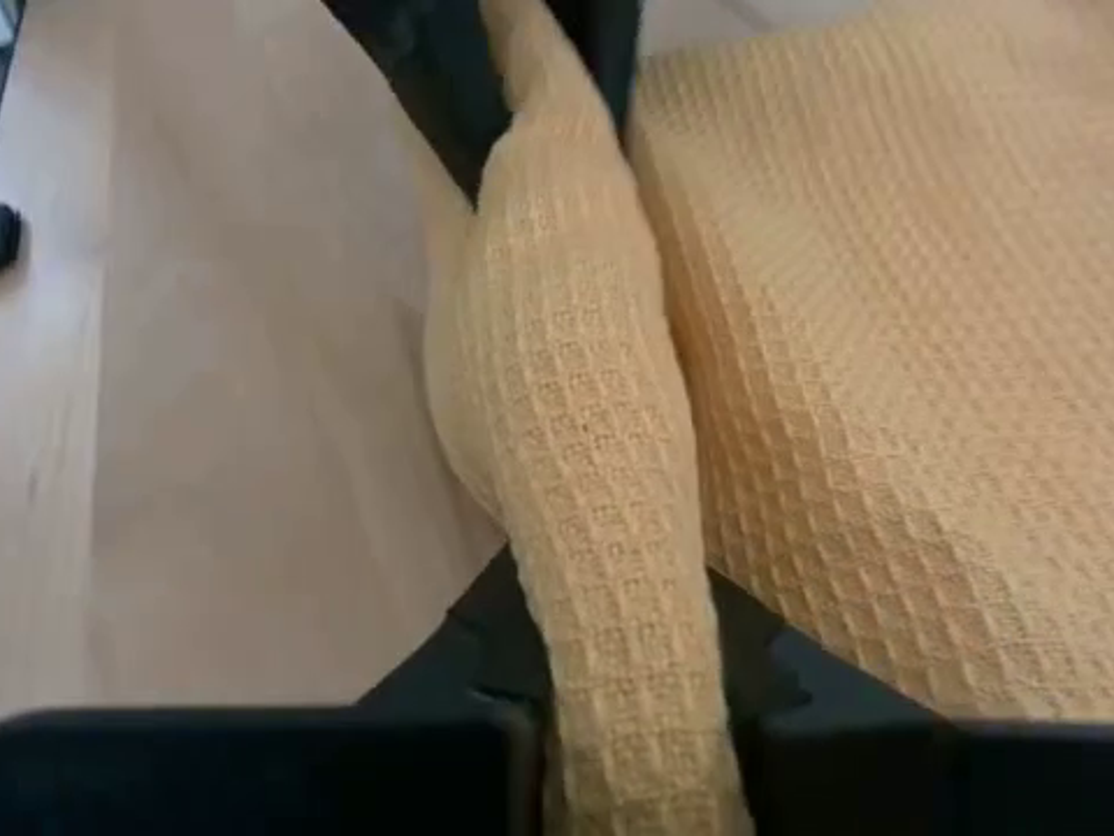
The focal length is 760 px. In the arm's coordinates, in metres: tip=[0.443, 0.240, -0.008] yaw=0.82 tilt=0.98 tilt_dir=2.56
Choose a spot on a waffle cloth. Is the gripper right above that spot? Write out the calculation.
Waffle cloth: at (845, 347)
Spot straight below the gripper: (598, 549)
Offset right in the picture ≈ 0.041 m
Offset up in the picture ≈ 0.030 m
Picture right, in the arm's axes = (cos(yaw), sin(yaw)) = (cos(0.82), sin(0.82)) = (0.682, 0.731)
Picture up, in the arm's axes = (-sin(yaw), cos(yaw)) = (-0.731, 0.682)
Move = offset right × picture right + offset up × picture up = 0.041 × (0.682, 0.731) + 0.030 × (-0.731, 0.682) = (0.006, 0.050) m
Goal = tip + move = (0.443, 0.240) + (0.006, 0.050) = (0.449, 0.290) m
Length of the move = √(0.006² + 0.050²) = 0.050 m
Lined up (within 0.02 m)? 0.050 ≥ 0.02, so no
